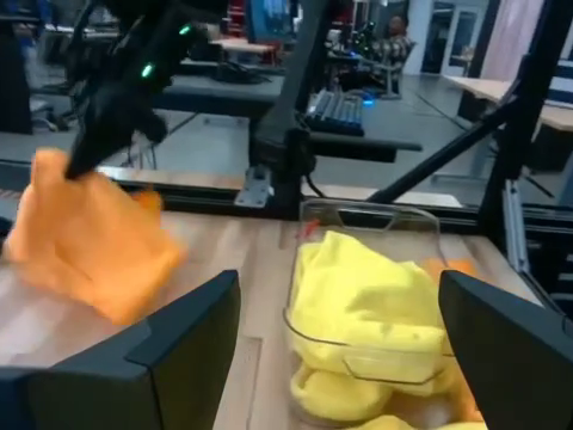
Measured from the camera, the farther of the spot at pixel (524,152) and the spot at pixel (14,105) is the spot at pixel (14,105).
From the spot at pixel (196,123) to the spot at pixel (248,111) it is 352.0 centimeters.
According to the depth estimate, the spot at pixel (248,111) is 93.9 centimeters from the camera.
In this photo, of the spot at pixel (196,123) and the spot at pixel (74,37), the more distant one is the spot at pixel (196,123).
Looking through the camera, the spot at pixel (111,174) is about 76.8 centimeters away.
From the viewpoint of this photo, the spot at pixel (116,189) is 42.4 centimeters away.
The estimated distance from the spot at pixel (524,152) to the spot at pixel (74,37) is 61.2 centimeters.
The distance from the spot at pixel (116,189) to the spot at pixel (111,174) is 38.1 centimeters.
